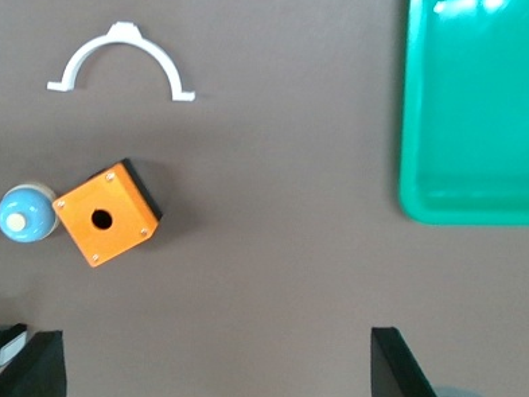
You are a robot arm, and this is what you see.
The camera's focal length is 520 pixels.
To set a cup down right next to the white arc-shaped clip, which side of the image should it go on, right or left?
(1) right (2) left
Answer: 2
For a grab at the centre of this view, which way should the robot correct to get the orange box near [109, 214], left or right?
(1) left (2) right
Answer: 1
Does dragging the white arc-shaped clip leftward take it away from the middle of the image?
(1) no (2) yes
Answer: 2
